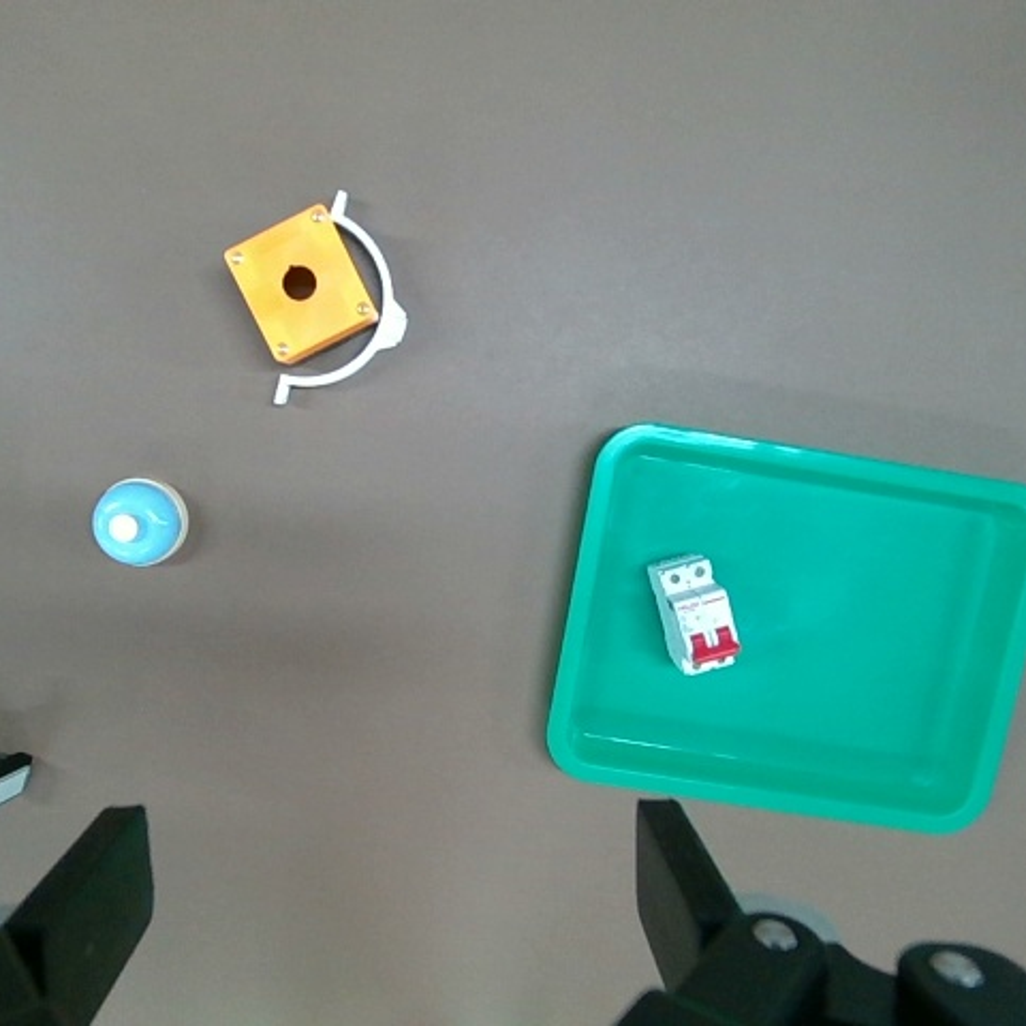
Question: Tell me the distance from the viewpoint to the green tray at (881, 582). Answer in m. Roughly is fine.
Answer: 0.61

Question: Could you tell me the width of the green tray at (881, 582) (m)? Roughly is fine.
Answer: 0.33

